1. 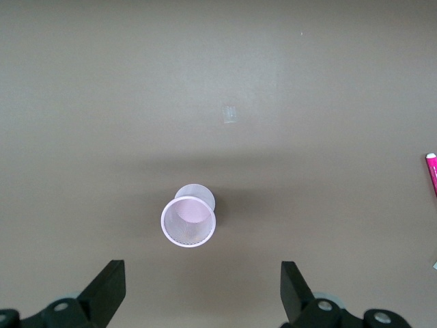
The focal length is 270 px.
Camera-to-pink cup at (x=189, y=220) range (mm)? 525 mm
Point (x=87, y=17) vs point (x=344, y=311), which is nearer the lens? point (x=344, y=311)
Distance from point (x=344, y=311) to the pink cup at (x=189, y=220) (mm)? 439 mm
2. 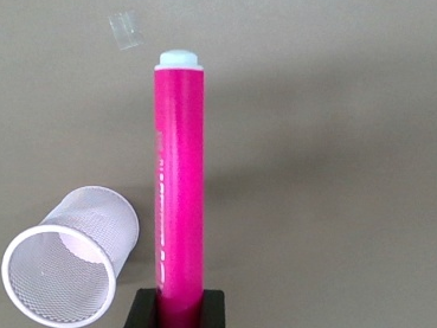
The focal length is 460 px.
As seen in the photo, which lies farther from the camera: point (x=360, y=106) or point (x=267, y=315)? point (x=267, y=315)
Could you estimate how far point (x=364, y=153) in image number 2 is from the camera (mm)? 408 mm
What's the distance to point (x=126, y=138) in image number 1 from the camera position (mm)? 504 mm
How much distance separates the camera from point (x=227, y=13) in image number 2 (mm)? 373 mm
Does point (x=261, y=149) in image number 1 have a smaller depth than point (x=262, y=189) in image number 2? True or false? false
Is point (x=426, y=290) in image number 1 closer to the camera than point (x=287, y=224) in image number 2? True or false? false
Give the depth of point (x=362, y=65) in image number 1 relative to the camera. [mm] 474 mm
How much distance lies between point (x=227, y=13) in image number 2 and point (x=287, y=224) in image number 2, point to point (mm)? 200 mm
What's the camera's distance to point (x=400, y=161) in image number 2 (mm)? 409 mm
